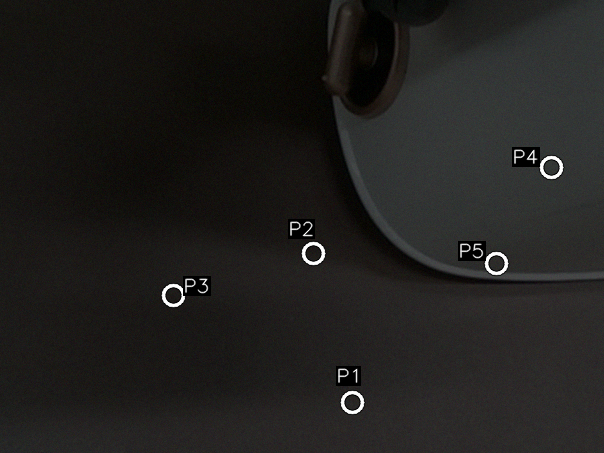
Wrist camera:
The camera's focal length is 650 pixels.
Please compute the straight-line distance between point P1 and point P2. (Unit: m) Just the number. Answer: 0.051
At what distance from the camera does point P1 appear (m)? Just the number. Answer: 0.215
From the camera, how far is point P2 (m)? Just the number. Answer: 0.223
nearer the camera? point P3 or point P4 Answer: point P4
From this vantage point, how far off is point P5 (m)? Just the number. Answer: 0.216
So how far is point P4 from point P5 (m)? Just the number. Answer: 0.063
